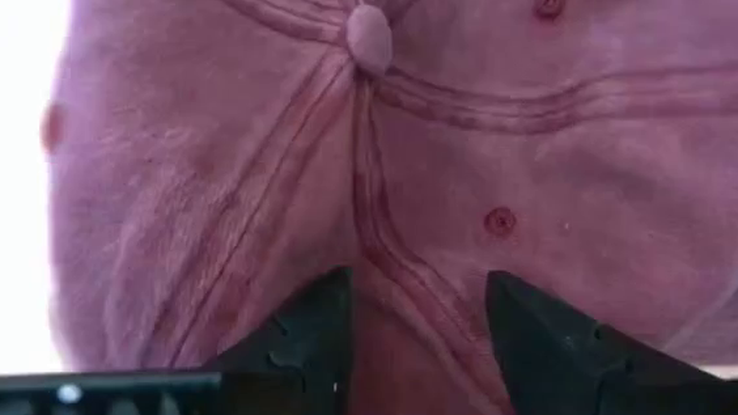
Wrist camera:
Prompt: Depth reading at the point at (244, 92) (millimeters)? Return JSON.
Response: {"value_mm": 110}

Prompt: Quick sanity check: the point at (463, 194) more than 220 mm out from the camera? Return JSON.
Response: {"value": false}

Prompt: Camera distance of the point at (656, 105) (millimeters)? Return JSON.
Response: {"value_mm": 118}

Prompt: If I'm looking through this camera, how far away is the point at (639, 261) (millimeters)? Return JSON.
Response: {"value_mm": 119}

Prompt: Camera-to-point at (593, 244) range (millimeters)? Return JSON.
Response: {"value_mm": 122}

